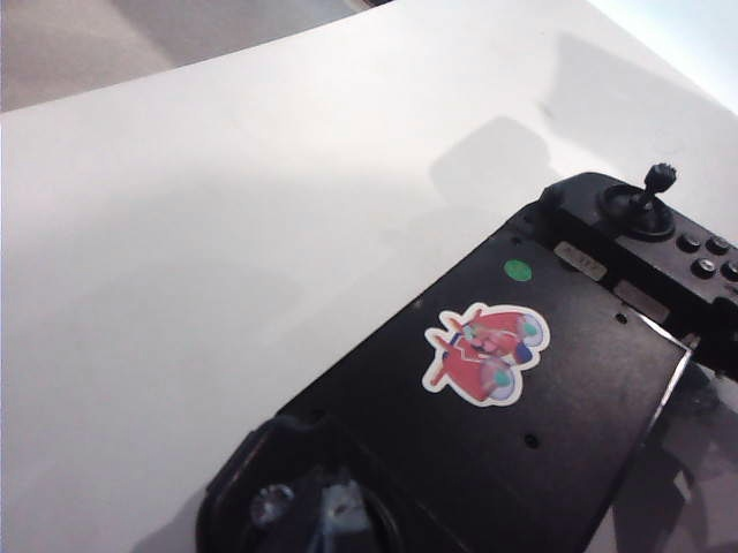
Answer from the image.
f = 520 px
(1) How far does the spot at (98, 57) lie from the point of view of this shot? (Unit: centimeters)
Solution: Approx. 121.8 cm.
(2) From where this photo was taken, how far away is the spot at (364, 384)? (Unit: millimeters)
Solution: Approx. 148 mm.
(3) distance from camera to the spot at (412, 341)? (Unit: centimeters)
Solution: Approx. 16.2 cm.
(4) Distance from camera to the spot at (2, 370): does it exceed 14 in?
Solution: No.
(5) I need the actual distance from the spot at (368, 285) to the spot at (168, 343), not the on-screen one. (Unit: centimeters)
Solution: Approx. 7.5 cm.
